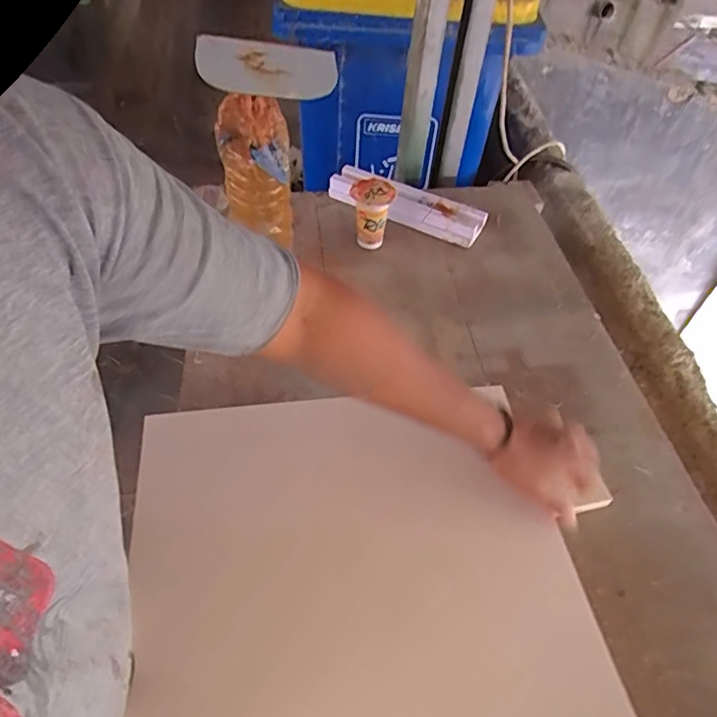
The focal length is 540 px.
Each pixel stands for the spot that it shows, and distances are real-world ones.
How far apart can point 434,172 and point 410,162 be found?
64 millimetres

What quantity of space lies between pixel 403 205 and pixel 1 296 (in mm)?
782

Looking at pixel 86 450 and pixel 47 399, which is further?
pixel 86 450

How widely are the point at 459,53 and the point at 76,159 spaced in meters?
0.832

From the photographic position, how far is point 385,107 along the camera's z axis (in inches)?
50.75

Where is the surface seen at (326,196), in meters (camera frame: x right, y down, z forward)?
(-0.057, -0.289, 0.970)

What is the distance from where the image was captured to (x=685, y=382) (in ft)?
3.433

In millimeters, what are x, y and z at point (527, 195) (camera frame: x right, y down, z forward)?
(313, -302, 1010)

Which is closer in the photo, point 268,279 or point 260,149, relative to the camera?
point 268,279

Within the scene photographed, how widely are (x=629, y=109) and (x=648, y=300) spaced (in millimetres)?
1733

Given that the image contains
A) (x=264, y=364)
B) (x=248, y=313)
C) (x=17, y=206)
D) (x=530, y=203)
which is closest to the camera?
(x=17, y=206)

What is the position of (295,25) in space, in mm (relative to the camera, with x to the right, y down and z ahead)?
(-131, -692, 1128)

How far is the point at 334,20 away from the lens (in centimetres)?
112.4

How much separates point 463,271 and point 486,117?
29.52 inches

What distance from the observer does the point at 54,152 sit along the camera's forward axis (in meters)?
0.245

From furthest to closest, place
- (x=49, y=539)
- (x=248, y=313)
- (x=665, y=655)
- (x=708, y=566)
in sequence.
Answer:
1. (x=708, y=566)
2. (x=665, y=655)
3. (x=248, y=313)
4. (x=49, y=539)

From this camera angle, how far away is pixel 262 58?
584 millimetres

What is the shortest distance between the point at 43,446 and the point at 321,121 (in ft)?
4.312

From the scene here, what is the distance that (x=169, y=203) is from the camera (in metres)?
0.313

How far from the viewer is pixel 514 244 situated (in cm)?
90.7

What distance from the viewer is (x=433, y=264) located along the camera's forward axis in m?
0.881

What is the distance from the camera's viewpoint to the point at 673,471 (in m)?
0.636

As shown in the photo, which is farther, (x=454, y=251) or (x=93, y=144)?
(x=454, y=251)
